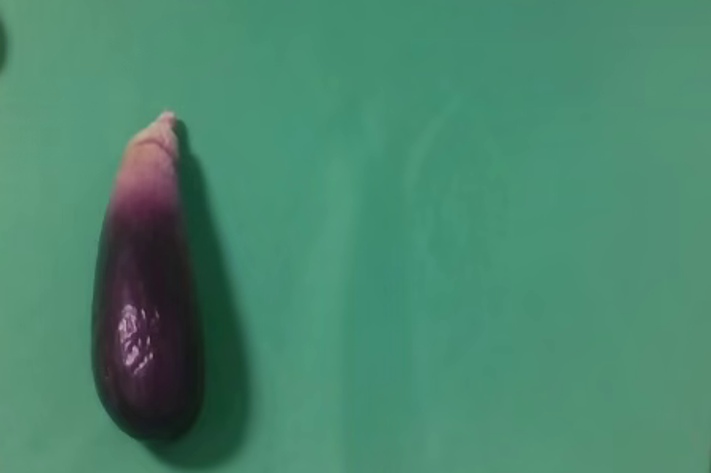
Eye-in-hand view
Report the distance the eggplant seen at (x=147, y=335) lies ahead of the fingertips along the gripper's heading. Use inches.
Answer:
7.9 in or so.
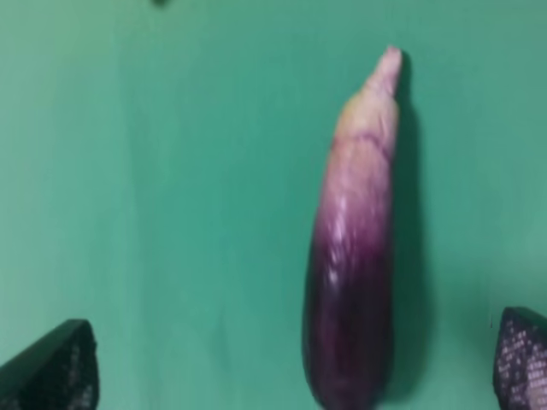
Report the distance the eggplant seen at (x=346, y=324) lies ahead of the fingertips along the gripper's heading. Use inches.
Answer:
3.3 in or so.
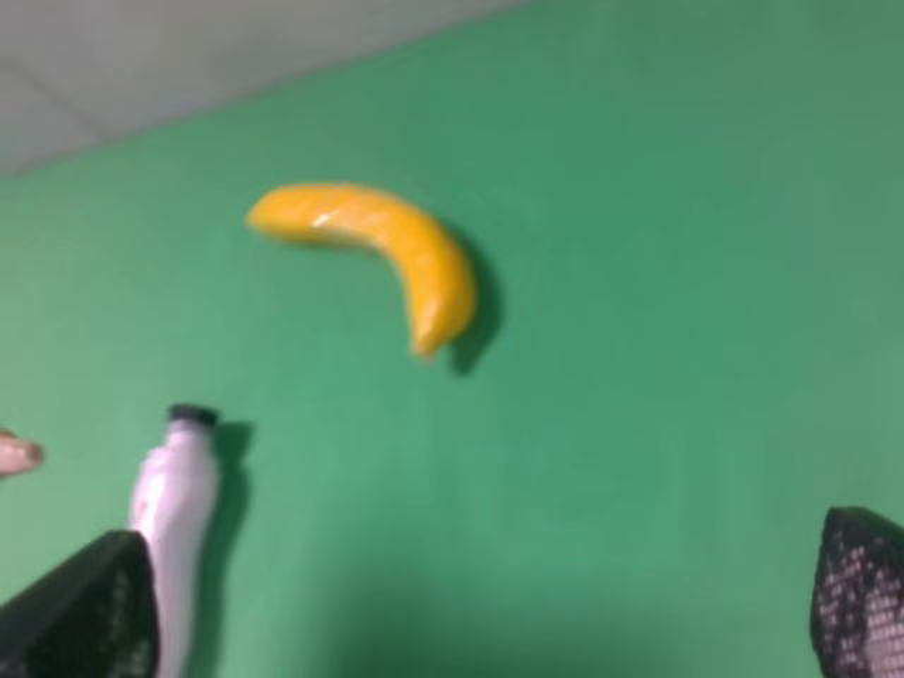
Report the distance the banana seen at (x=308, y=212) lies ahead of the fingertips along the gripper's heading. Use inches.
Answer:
15.0 in or so.
